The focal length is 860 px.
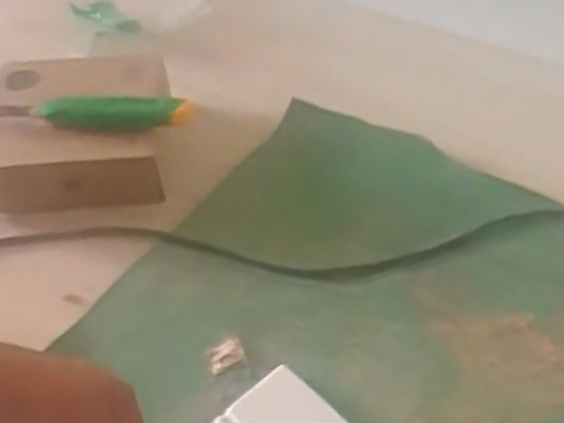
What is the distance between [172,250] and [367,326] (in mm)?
191

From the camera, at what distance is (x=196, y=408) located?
64.3 cm

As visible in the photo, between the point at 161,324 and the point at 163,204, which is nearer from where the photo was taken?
the point at 161,324

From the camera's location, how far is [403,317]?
2.299 ft

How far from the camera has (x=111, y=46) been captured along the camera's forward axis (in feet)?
3.216

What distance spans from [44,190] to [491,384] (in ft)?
1.429

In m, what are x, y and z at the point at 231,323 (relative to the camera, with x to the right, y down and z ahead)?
(-0.042, 0.093, 0.712)

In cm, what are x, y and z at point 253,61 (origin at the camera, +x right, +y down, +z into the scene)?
(-3.5, -18.2, 103.8)

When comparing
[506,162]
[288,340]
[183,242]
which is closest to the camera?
[288,340]

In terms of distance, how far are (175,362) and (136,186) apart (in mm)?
206

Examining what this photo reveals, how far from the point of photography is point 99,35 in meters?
0.996

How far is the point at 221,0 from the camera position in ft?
3.374

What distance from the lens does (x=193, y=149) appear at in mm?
821

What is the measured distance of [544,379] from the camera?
2.141 ft

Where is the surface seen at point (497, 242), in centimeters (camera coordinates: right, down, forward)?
(18.8, 2.7, 74.6)

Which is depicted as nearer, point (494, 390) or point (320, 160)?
point (494, 390)

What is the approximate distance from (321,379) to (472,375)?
115 mm

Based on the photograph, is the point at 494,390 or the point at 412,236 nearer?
the point at 494,390

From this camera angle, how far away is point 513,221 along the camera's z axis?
2.530 feet

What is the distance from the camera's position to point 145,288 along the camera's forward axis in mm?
741

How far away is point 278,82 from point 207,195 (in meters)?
0.249

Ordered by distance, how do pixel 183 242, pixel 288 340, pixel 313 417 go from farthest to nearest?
1. pixel 183 242
2. pixel 288 340
3. pixel 313 417

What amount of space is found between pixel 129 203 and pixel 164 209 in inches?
1.43
